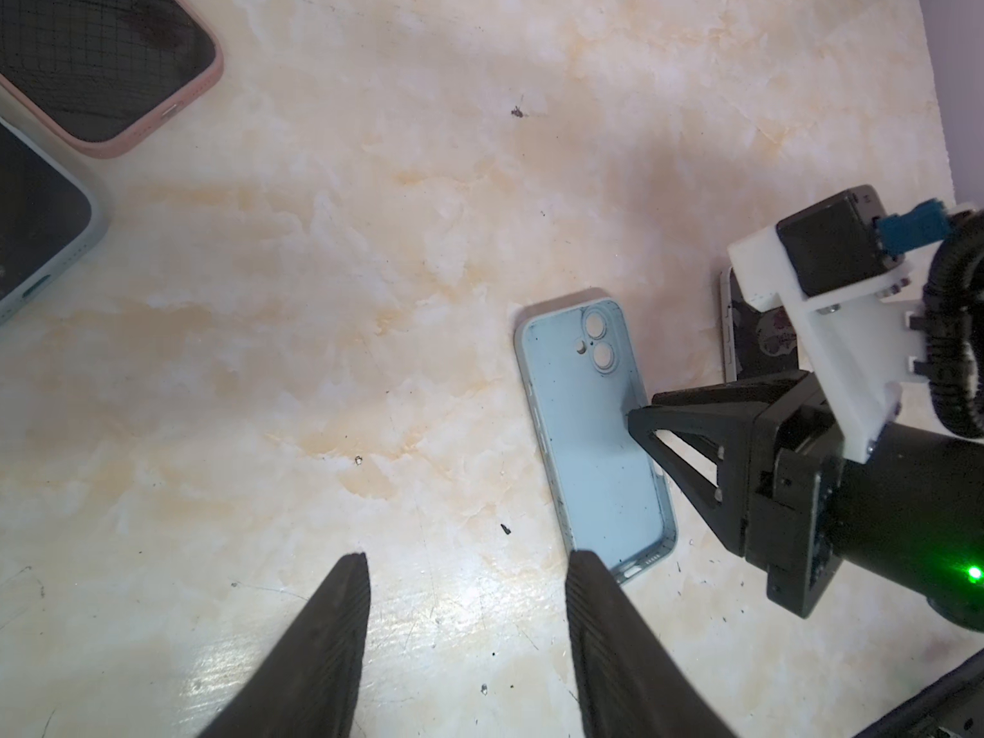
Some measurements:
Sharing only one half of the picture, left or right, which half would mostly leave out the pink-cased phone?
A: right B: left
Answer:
A
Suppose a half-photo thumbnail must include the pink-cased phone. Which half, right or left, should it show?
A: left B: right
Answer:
A
